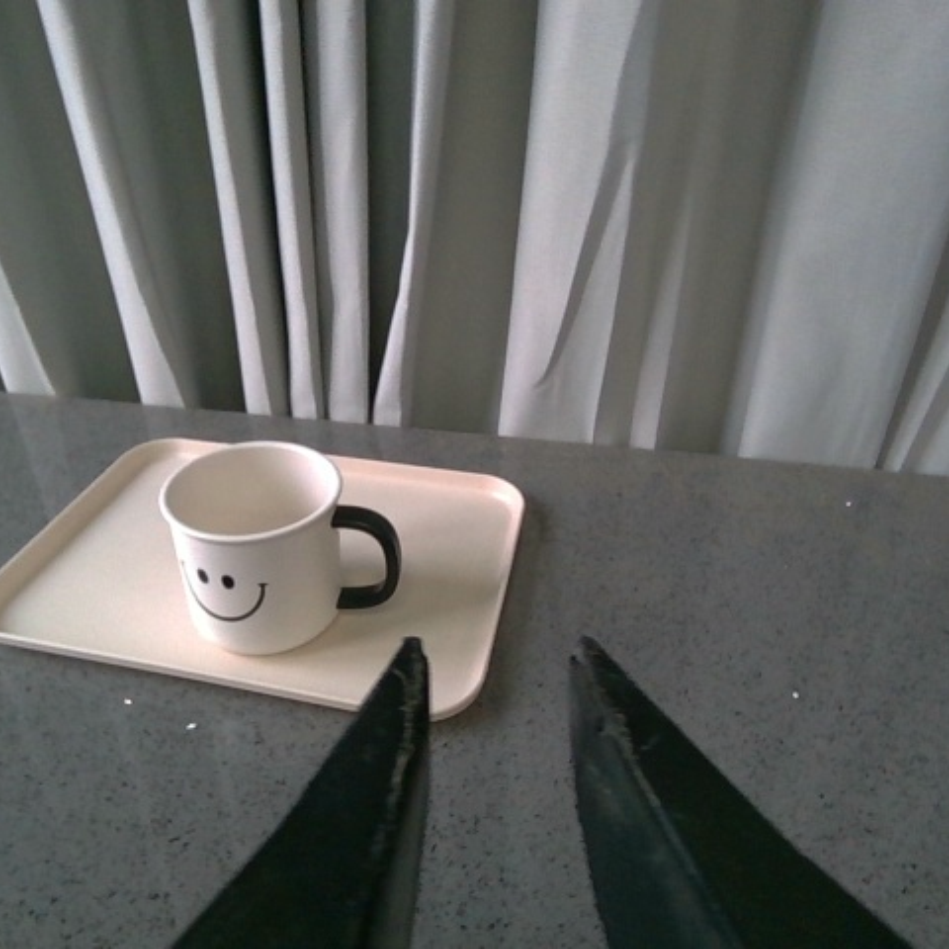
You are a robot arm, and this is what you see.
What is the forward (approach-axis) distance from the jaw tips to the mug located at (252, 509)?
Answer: about 318 mm
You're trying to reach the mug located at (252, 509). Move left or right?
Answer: left
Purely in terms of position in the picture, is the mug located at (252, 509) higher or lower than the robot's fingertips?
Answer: higher
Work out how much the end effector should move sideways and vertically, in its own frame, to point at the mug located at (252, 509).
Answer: left by 117 mm and down by 175 mm
